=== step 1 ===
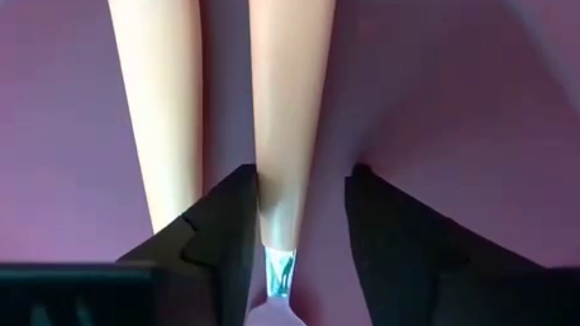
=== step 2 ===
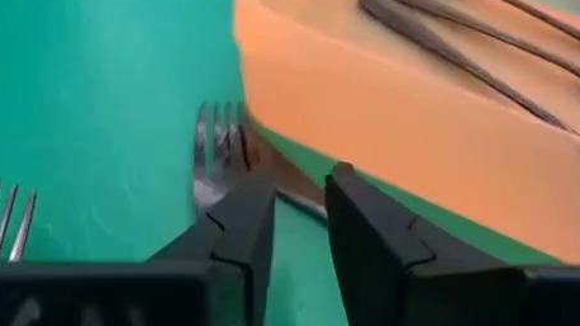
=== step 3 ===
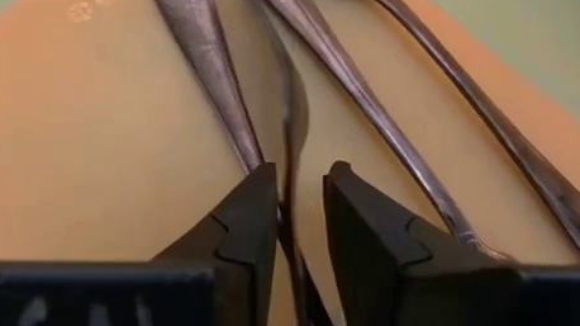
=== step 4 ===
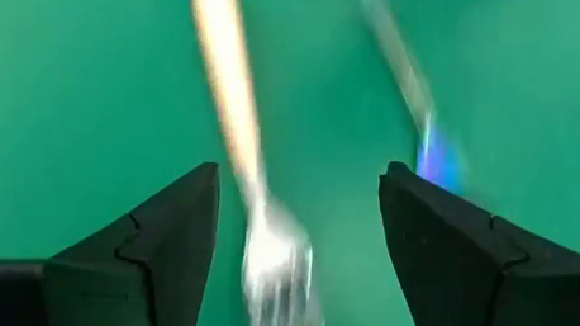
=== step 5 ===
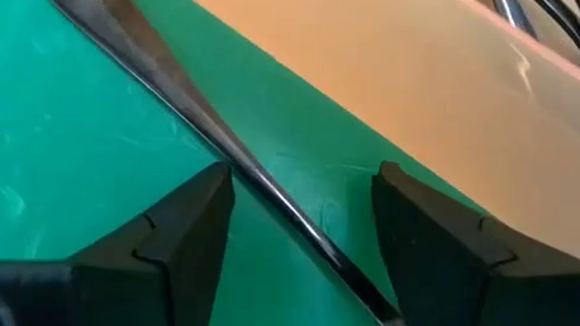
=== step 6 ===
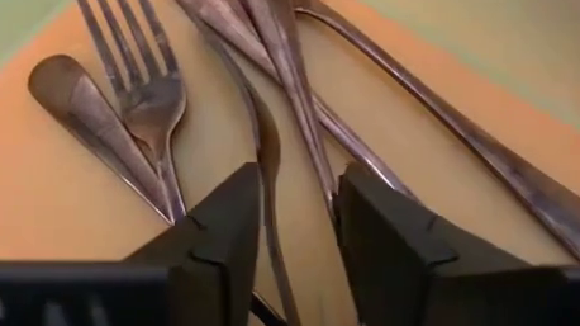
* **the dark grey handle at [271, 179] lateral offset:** 0.7 cm to the left.
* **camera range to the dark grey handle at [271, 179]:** 12.9 cm.
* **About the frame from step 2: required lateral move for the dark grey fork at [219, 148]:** Left.
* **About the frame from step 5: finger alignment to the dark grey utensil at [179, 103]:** 3.3 cm to the left, 1.8 cm up.
